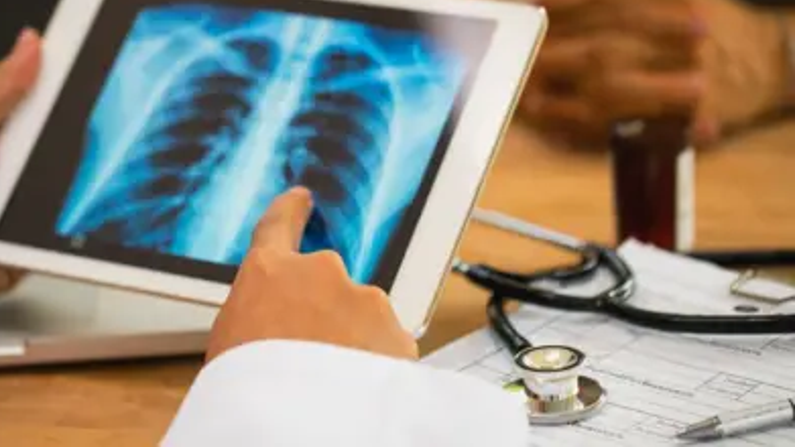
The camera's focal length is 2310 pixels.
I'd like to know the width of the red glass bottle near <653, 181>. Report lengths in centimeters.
4.6cm.
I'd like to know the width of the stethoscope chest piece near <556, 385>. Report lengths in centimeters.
4.5cm.
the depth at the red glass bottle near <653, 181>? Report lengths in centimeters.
132.6cm.
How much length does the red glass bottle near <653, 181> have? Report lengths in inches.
2.9in.
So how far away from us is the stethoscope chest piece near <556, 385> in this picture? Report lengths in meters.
1.078m.
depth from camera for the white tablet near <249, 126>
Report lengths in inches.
48.1in.
